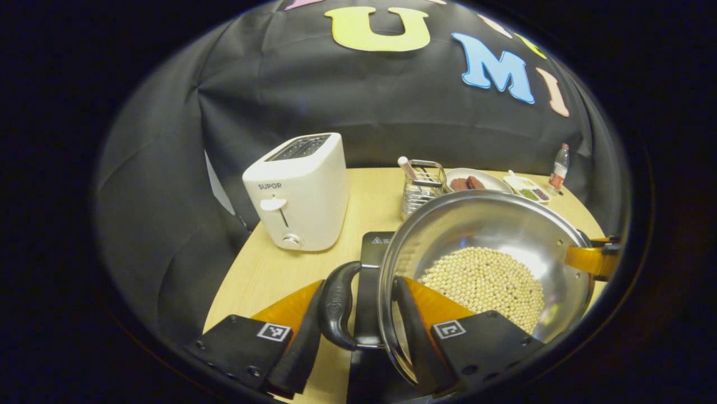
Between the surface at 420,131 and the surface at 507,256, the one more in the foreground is the surface at 507,256.
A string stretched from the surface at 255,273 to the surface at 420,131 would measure 0.59 m.
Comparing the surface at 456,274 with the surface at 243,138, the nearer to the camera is the surface at 456,274.
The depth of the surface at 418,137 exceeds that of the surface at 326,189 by 0.25 m.
